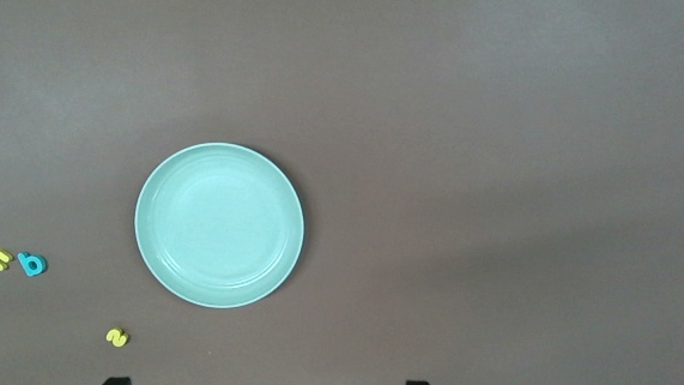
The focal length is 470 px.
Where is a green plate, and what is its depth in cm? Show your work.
Position in the image: (219, 224)
Edges: (134, 225), (304, 225)
Size in the image = 304 - 134 = 170 px
True size ≈ 20.0 cm
Depth = focal length · true size / size in the image = 470 · 20.0 / 170 = 55.3 cm
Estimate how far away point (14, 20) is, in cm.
52.3
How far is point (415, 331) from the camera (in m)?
0.596
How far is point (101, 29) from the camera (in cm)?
52.4
